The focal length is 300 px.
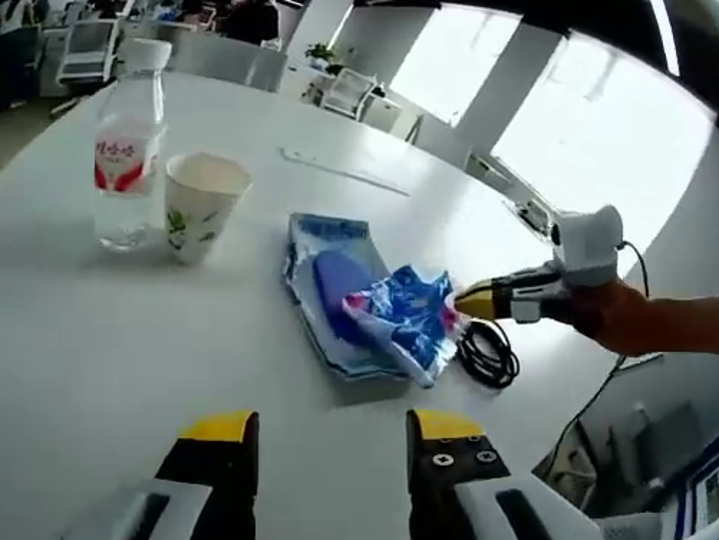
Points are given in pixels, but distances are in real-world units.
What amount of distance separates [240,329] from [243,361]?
28 millimetres

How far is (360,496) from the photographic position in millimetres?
163

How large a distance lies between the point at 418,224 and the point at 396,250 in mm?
144

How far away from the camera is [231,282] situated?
24.6 centimetres

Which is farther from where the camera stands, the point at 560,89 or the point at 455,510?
the point at 560,89

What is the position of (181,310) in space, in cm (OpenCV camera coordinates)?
(-13.4, 3.0, 19.9)

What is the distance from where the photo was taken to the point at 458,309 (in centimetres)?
31.3

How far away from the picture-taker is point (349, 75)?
2.852 metres

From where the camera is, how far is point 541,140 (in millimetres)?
2307

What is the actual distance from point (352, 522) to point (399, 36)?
18.034 feet

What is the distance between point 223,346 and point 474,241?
0.593 meters

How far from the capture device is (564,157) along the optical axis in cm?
213.9

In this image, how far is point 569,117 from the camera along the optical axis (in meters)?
2.049

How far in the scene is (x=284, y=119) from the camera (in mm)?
688

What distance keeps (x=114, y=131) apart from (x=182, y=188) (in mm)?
70

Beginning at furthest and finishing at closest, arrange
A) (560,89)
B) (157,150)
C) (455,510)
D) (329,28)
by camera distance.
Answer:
1. (329,28)
2. (560,89)
3. (157,150)
4. (455,510)

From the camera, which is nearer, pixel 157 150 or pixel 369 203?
pixel 157 150

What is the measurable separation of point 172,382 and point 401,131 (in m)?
4.120

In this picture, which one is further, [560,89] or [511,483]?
[560,89]

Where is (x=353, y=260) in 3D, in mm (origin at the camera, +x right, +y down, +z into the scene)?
(-6, -10, 337)

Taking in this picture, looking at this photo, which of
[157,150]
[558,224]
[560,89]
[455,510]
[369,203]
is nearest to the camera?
[455,510]

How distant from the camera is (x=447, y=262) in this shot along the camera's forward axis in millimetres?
495

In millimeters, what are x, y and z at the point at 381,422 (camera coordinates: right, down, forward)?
(19, 119, 216)
